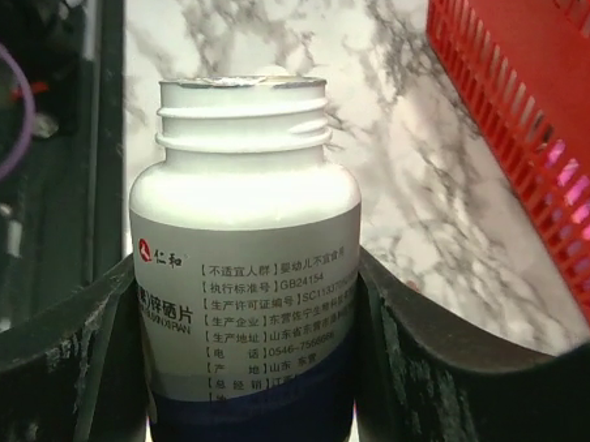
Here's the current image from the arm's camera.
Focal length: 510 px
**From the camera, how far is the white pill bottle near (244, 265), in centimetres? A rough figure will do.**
9 centimetres.

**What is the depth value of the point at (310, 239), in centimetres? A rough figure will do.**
10 centimetres.

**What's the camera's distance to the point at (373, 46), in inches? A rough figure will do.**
23 inches.

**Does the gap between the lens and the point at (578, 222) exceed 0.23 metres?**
Yes.

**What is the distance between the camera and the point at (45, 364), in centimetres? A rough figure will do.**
7 centimetres.

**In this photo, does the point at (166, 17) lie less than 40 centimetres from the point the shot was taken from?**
No.

